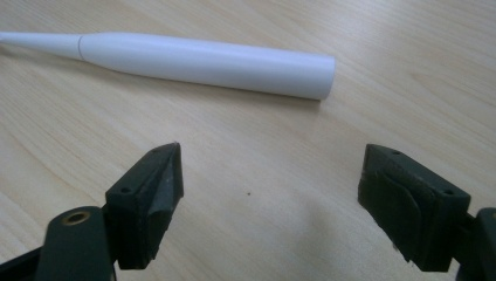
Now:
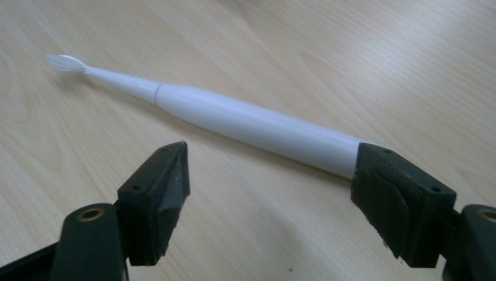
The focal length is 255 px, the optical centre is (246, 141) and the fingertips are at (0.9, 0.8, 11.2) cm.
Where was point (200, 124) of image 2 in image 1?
[136, 72]
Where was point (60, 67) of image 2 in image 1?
out of view
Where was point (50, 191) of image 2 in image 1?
out of view
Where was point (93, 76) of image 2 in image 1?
[5, 42]
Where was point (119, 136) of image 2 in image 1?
[49, 99]
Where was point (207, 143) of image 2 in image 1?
[147, 90]
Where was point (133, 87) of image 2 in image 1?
[52, 45]
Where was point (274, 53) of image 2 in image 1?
out of view
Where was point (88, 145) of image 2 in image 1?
[14, 113]
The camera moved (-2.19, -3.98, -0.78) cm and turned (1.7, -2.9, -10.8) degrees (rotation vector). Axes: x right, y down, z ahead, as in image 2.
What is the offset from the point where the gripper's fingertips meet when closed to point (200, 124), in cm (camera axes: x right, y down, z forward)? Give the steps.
Same point in image 1: (136, 72)
Lens distortion: small
Without the rotation = (136, 72) rotated by (-1.7, 2.9, 10.8) degrees = (165, 64)
Parallax in y = 64 − 124 = -60 px
Pixels from centre = 64 − 141 = -77 px
Depth = (focal length × move down − pixels from centre × move ahead) / parallax = (255 × (-3.98) − (-77) × (-0.78)) / (-60) = (-1014.9 − 60.06) / (-60) = -1074.96 / (-60) = 17.9 cm
Right of the camera = (x − centre x) × depth / focal length = (200 − 246) × 17.9 / 255 = -3.2 cm
Down from the camera = (y − centre y) × depth / focal length = (124 − 141) × 17.9 / 255 = -1.2 cm
From the fingertips = (right, down, depth) − fingertips = (-3.2, -1.2, 17.9) − (0.9, 0.8, 11.2) = (-4.1, -2.0, 6.7) cm
Between the fingers? no
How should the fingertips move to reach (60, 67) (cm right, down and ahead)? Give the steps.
Same point in image 1: out of view, so can't triangulate
Depth ≈ 18.0 cm
Right of the camera ≈ -13.3 cm
Down from the camera ≈ -5.3 cm
From the fingertips = (right, down, depth) − fingertips = (-13.3, -5.3, 18.0) − (0.9, 0.8, 11.2) = (-14.2, -6.1, 6.8) cm
Between the fingers? no
